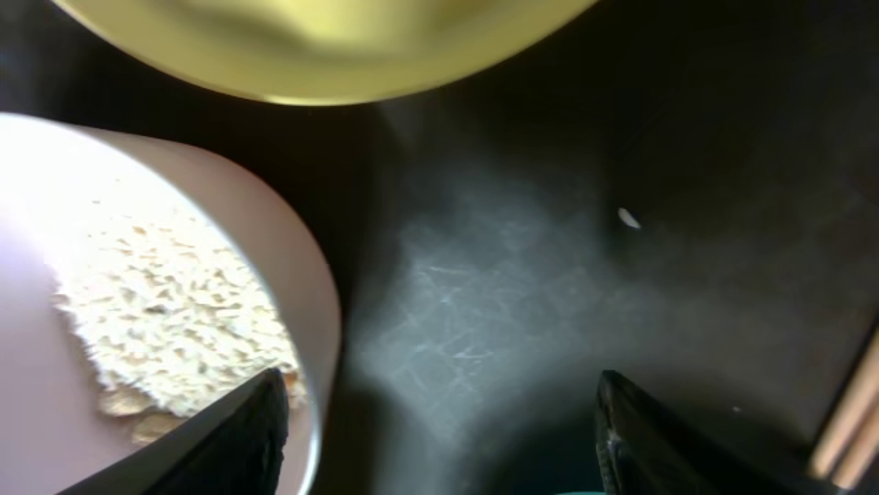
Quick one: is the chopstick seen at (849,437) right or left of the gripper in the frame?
right
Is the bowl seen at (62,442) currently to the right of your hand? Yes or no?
no
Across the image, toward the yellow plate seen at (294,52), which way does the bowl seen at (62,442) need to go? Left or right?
right
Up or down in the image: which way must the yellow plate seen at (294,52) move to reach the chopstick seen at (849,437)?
down
